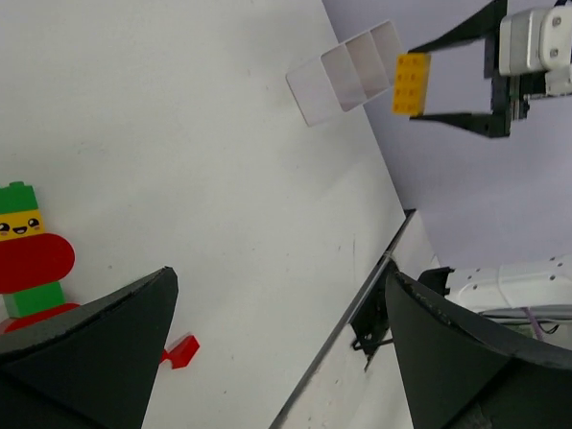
**Question:** Would it be wrong to deny that the lego at x=410, y=79 is to the right of the small green brick at x=31, y=301, from the camera's perspective?
**Answer:** yes

**Question:** Suppose a grasp at the current spot misses the lego at x=410, y=79. Seen from the camera, which side of the lego at x=410, y=79 did the empty grasp land on, right or left?
**Answer:** left

**Question:** Would the small green brick at x=31, y=301 need a longer hook than the lego at x=410, y=79 to pull it in to the camera?
**Answer:** no

**Question:** Would a depth camera at this viewpoint give the lego at x=410, y=79 a greater depth reading than the small green brick at x=31, y=301?
**Answer:** yes

